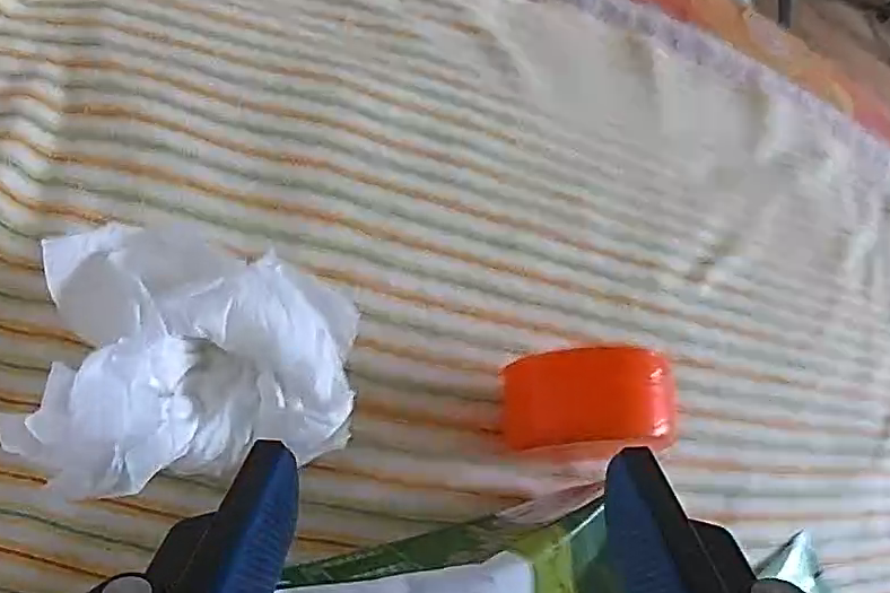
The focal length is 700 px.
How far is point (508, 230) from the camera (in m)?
0.23
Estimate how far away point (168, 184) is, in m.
0.19
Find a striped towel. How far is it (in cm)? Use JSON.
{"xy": [509, 173], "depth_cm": 24.0}
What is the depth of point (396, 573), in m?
0.12
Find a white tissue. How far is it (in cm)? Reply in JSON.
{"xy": [220, 351], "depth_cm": 14.6}
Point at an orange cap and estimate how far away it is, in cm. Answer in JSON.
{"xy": [603, 398], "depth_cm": 16.0}
